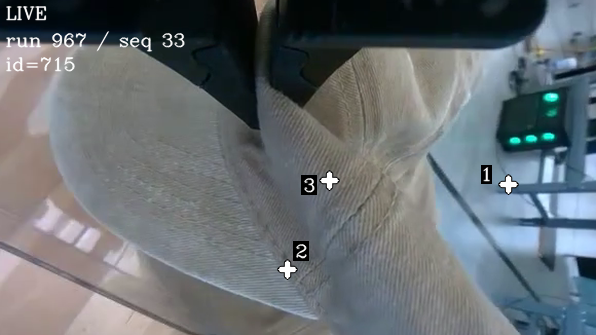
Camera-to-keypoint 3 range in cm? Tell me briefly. 8.7 centimetres.
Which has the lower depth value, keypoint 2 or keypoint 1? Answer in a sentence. Keypoint 2 sits closer.
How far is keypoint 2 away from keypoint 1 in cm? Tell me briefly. Best guess: 341.5 centimetres.
